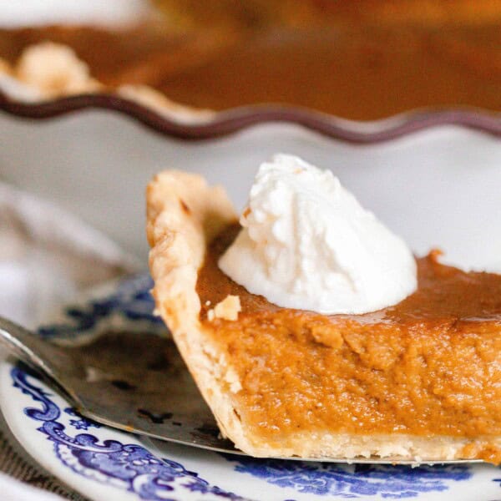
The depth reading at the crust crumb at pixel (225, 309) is 22.3 centimeters.
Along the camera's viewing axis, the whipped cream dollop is 23.1 centimeters out.
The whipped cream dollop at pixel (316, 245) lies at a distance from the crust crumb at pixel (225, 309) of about 2.3 centimeters.
